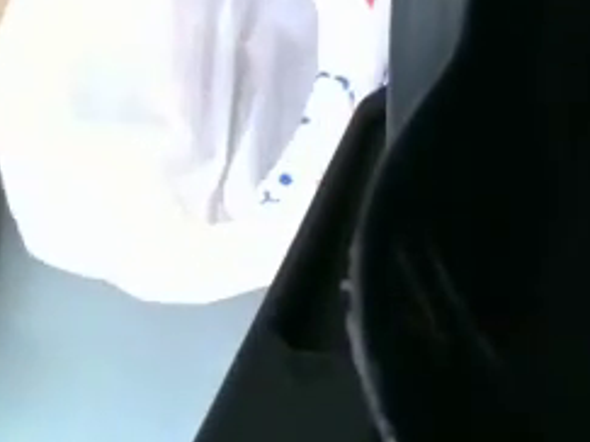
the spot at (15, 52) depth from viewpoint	43 centimeters
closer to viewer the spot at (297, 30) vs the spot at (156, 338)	the spot at (297, 30)
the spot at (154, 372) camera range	156 centimeters
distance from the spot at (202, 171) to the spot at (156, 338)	115 centimeters
